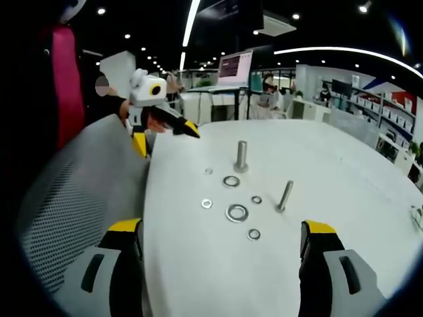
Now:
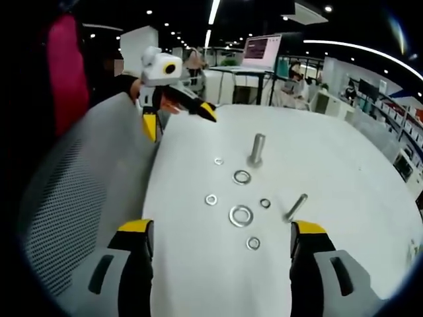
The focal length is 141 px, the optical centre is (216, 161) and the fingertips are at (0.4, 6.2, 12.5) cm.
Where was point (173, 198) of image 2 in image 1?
[170, 206]
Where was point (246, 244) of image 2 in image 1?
[247, 235]
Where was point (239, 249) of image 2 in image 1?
[241, 241]
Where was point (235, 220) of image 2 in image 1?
[232, 217]
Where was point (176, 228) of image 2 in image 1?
[177, 231]
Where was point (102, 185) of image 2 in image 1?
[101, 197]
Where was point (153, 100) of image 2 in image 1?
[141, 120]
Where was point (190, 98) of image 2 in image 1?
[174, 117]
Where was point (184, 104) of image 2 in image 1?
[169, 123]
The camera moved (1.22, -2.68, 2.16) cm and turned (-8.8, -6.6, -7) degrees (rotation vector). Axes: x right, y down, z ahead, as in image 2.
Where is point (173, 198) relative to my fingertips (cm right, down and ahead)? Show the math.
In image 1: (170, 206)
Lens distortion: small
Without the rotation = (170, 206) rotated by (8.8, 6.6, 7) degrees = (185, 178)
Parallax in y = 178 - 198 = -20 px
Pixels from centre = 178 - 161 = 17 px
Depth = (focal length × move down - pixels from centre × move ahead) / parallax = (141 × (-2.68) - 17 × 2.16) / (-20) = (-377.88 - 36.72) / (-20) = -414.6 / (-20) = 20.7 cm
Right of the camera ≈ -6.7 cm
Down from the camera ≈ 5.8 cm
From the fingertips = (right, down, depth) - fingertips = (-6.7, 5.8, 20.7) - (0.4, 6.2, 12.5) = (-7.1, -0.4, 8.2) cm
Would the fingertips close on that exact spot? no
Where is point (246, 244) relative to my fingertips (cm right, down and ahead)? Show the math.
In image 1: (247, 235)
Lens distortion: too large to triangulate
Depth ≈ 16.1 cm
Right of the camera ≈ 4.1 cm
Down from the camera ≈ 11.0 cm
From the fingertips = (right, down, depth) - fingertips = (4.1, 11.0, 16.1) - (0.4, 6.2, 12.5) = (3.7, 4.8, 3.6) cm
Would the fingertips close on that exact spot? no
